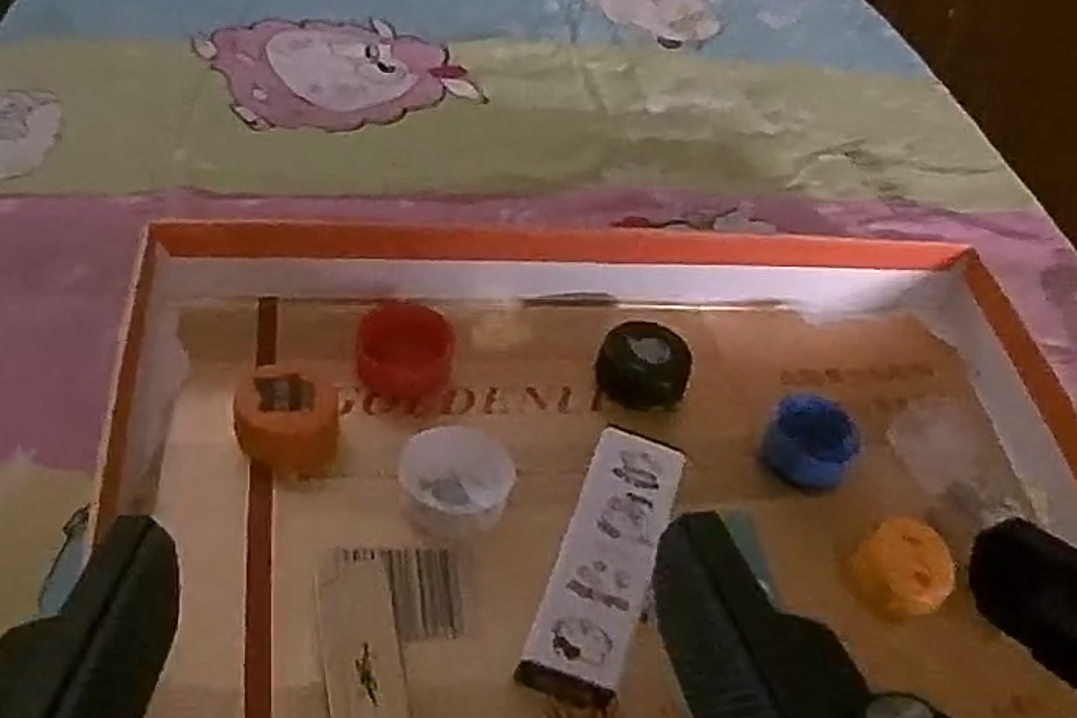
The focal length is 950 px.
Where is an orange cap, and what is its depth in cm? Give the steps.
Position in the image: (282, 407)
Endpoints: (285, 365), (285, 472)
Size in the image = 472 - 365 = 107 px
Real size: about 3.1 cm
Depth = focal length * real size / size in the image = 950 * 3.1 / 107 = 27.5 cm
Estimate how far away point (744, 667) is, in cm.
8.7
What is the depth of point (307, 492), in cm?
25.2
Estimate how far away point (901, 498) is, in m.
0.266
